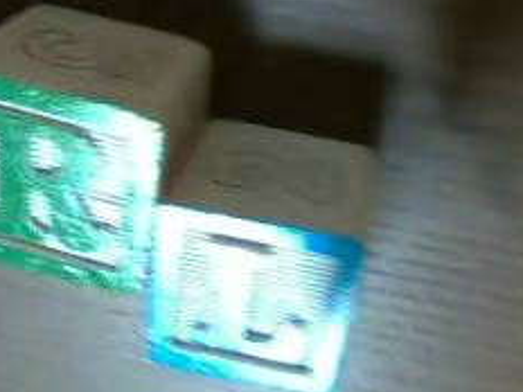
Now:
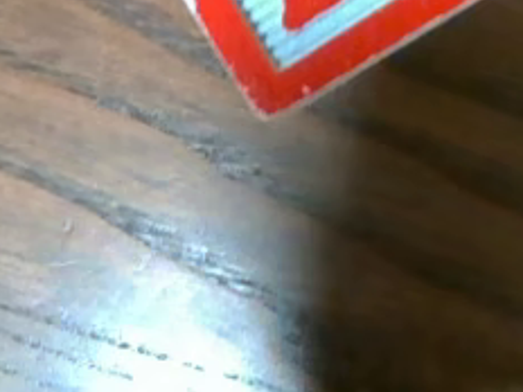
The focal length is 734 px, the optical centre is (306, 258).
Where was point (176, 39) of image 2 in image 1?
out of view
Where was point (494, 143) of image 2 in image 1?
out of view
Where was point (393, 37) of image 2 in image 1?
out of view
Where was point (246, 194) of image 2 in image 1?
out of view
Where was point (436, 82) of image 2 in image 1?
out of view
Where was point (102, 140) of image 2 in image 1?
out of view
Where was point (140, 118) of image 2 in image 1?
out of view
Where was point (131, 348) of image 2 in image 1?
out of view
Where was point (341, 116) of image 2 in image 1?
out of view
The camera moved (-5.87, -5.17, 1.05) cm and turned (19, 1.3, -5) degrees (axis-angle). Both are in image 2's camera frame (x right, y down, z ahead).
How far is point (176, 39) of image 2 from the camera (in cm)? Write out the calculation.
Match in image 1: out of view, so can't triangulate
Depth ≈ 9.8 cm
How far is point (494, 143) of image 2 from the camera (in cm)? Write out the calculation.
Match in image 1: out of view, so can't triangulate
Depth ≈ 9.7 cm
